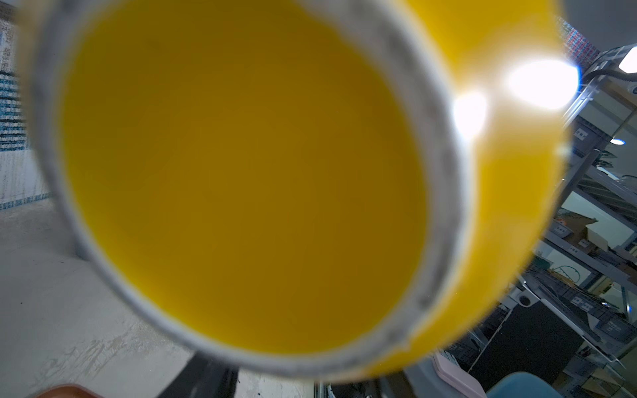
Which is further into the scene, the spot at x=43, y=228 or the spot at x=114, y=352?
=> Comparing how far the spot at x=43, y=228 and the spot at x=114, y=352 are from the camera, the farther is the spot at x=43, y=228.
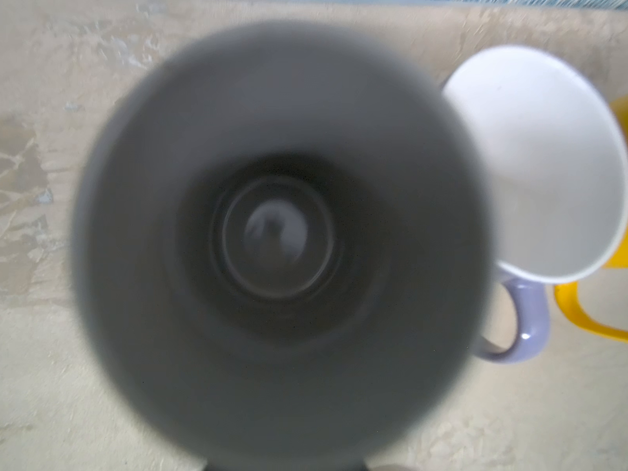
Which is further into the scene, the spot at x=479, y=69 or the spot at x=112, y=86?
=> Comparing how far the spot at x=479, y=69 and the spot at x=112, y=86 are from the camera, the farther is the spot at x=112, y=86.
